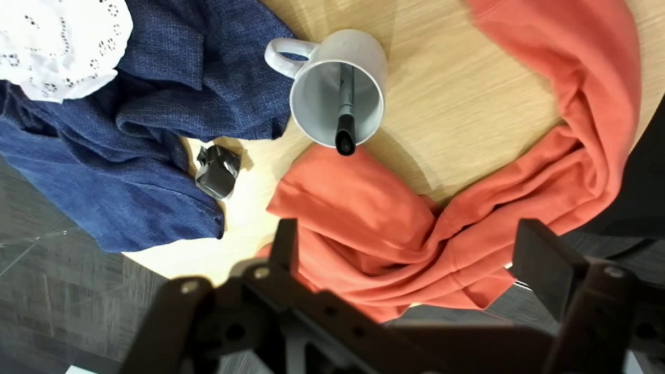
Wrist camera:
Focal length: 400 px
How far away from the viewer does the orange-red garment at pixel 371,225 sit?
[A] 180 centimeters
[B] 98 centimeters
[C] 54 centimeters
Answer: [C] 54 centimeters
Pixel 660,359: less than 5.2 centimeters from camera?
[A] Yes
[B] No
Answer: [B] No
How far does the marker at pixel 346,108 lie from the point of view of this shot?
[A] 40 centimeters
[B] 191 centimeters
[C] 88 centimeters
Answer: [A] 40 centimeters
For pixel 18,284 and pixel 10,99, whose distance to the camera is larger?
[A] pixel 10,99
[B] pixel 18,284
Answer: [B] pixel 18,284
So how far away from us is pixel 404,24 in this picture?
[A] 44 centimeters
[B] 27 centimeters
Answer: [A] 44 centimeters
How far off is the marker at pixel 346,108 from the orange-red garment at pixel 371,225?
[A] 33 centimeters
[B] 95 centimeters
[C] 19 centimeters
[D] 56 centimeters
Answer: [C] 19 centimeters
What's the distance to pixel 408,91 from the camera position?
[A] 48 centimeters
[B] 206 centimeters
[C] 100 centimeters
[D] 23 centimeters
Answer: [A] 48 centimeters
